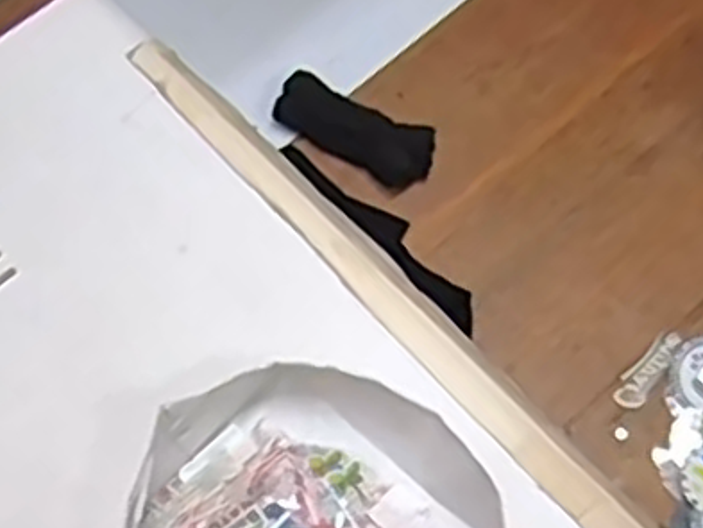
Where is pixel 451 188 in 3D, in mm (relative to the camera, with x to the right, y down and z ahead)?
(76, -57, 822)

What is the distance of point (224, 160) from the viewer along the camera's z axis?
64.9 centimetres

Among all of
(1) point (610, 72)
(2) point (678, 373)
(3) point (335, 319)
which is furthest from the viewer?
(1) point (610, 72)

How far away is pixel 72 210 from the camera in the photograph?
639mm

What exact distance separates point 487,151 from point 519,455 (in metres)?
0.322

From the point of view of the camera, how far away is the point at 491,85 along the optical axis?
860 millimetres

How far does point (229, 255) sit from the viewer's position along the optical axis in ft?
2.036

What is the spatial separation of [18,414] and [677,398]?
1.420ft

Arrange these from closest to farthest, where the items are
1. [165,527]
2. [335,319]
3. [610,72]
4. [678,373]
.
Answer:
[165,527], [335,319], [678,373], [610,72]

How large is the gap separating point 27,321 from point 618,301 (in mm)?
410

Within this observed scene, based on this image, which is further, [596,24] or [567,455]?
[596,24]

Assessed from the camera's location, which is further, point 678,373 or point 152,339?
point 678,373

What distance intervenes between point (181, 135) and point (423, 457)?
244 millimetres

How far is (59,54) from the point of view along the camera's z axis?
0.689 metres

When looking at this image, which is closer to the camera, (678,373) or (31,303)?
(31,303)

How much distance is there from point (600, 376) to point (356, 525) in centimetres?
28.1

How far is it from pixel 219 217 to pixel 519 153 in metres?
0.293

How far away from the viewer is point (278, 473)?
558 millimetres

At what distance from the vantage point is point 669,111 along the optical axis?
0.844 m

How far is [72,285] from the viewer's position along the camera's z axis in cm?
62.1

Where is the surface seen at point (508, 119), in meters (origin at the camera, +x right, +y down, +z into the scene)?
(0.122, -0.112, 0.847)

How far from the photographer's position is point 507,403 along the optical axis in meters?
0.586

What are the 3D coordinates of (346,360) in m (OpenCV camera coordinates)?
(-0.003, 0.053, 0.594)
